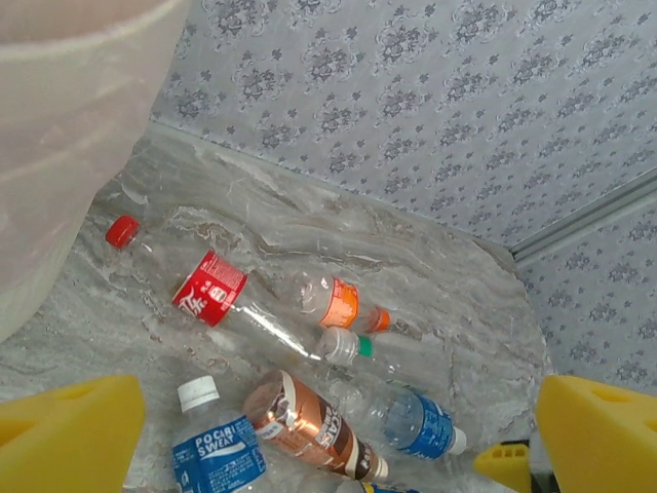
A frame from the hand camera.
Can I get the width of the white cap located at (199, 390) (millimeters)? Answer in a sentence.
Width-wise, the white cap located at (199, 390) comes in at 21 millimetres.

What's the length of the vector from the Pocari Sweat bottle located at (218, 457) to the white cap located at (199, 390) (millimeters)? Answer in a sentence.
Between the Pocari Sweat bottle located at (218, 457) and the white cap located at (199, 390), the distance is 55 millimetres.

